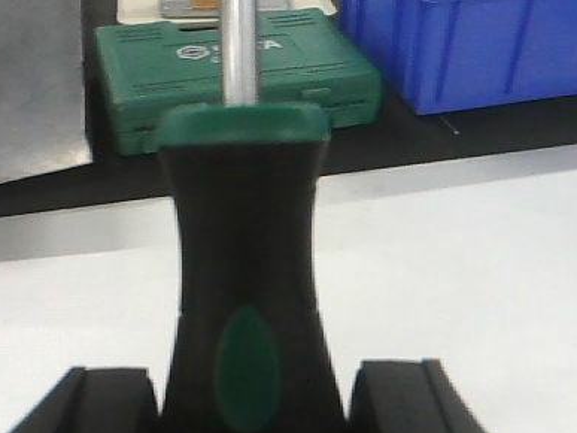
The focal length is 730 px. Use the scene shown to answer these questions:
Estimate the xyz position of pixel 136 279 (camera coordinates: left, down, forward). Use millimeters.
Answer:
(158, 66, 760)

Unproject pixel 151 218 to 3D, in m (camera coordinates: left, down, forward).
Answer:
(0.160, 0.003, 0.853)

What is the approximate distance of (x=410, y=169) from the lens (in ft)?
3.137

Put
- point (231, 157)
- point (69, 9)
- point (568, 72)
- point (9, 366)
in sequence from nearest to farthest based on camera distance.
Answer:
1. point (231, 157)
2. point (9, 366)
3. point (568, 72)
4. point (69, 9)

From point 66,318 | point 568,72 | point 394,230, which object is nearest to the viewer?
point 66,318

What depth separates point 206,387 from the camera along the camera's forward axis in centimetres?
10.1

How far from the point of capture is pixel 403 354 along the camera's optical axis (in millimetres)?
678

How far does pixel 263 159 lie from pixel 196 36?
3.140 ft

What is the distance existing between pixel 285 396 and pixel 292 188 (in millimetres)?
29

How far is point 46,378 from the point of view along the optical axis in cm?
64.5

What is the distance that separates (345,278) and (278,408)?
0.673 m

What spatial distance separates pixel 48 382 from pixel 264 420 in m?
0.587

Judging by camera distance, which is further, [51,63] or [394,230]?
[51,63]

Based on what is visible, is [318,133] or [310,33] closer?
[318,133]

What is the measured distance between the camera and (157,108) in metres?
0.870

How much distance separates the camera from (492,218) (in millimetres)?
865

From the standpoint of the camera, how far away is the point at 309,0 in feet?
4.485

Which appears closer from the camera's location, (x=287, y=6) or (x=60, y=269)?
(x=60, y=269)

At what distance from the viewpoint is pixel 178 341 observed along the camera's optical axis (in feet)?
0.348

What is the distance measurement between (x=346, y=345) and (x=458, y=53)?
0.446 meters

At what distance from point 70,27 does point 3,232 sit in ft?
1.454

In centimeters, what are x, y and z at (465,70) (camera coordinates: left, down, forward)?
(-22.8, -18.7, 96.5)

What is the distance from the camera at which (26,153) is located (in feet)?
2.681
